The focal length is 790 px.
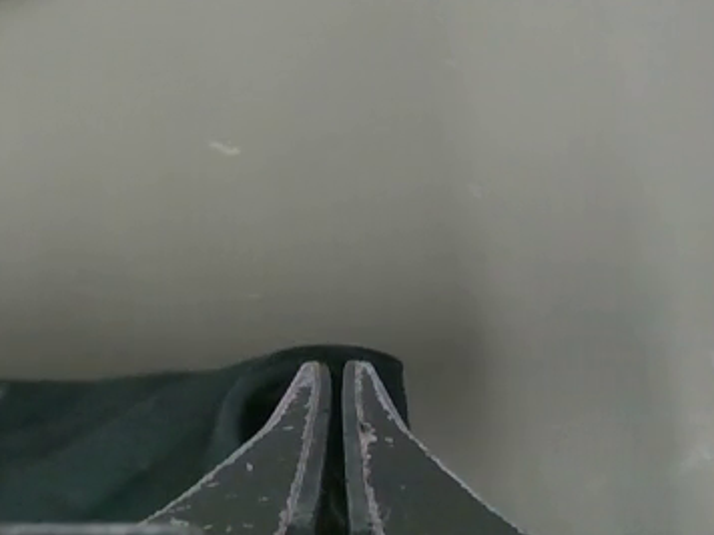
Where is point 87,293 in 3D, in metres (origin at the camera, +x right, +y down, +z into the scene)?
(-0.206, 0.020, 0.599)

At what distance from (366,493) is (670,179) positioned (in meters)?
0.421

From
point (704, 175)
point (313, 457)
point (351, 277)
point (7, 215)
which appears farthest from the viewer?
point (7, 215)

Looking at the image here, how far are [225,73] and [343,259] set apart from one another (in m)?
0.168

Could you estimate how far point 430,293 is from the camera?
504 mm

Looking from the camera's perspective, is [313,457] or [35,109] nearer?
[313,457]

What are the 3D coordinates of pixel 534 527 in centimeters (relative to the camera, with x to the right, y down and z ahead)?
(10.6, 15.7, 47.0)

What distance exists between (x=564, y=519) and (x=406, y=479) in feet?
1.351

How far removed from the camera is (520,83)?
0.494 meters

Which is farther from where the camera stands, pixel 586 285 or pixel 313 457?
pixel 586 285

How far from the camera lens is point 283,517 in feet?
0.255

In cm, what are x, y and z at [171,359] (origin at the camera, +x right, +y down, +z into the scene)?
(-13.4, 6.7, 56.8)

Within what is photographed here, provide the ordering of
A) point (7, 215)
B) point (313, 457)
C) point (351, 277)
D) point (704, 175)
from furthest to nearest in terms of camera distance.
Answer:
point (7, 215) > point (351, 277) > point (704, 175) > point (313, 457)

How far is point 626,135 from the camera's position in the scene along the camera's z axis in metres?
0.469

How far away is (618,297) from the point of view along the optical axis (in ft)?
1.520

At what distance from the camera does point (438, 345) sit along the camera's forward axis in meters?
0.499

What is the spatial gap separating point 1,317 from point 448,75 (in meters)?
0.399

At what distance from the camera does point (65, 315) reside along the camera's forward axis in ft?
1.980

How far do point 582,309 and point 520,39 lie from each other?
0.175 m

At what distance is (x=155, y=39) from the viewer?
1.958ft

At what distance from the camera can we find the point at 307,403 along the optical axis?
0.117m

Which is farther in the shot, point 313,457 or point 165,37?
point 165,37

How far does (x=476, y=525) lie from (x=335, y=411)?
44 millimetres
